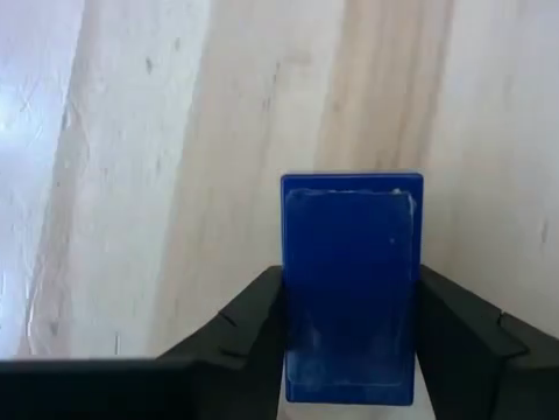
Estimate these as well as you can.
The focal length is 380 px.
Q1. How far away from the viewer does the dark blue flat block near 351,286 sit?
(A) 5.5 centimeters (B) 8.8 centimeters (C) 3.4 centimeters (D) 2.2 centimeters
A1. (B)

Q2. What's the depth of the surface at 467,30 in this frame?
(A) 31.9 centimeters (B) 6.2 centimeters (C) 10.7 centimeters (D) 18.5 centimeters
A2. (C)

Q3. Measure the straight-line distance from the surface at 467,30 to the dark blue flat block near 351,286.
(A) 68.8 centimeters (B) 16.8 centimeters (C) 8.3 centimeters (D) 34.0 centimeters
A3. (C)

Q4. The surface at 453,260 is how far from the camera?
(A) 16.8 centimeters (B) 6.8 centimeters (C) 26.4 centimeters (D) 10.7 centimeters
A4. (D)

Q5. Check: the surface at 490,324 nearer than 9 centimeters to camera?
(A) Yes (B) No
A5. (A)

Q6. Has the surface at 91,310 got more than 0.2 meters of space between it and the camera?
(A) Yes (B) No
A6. (B)

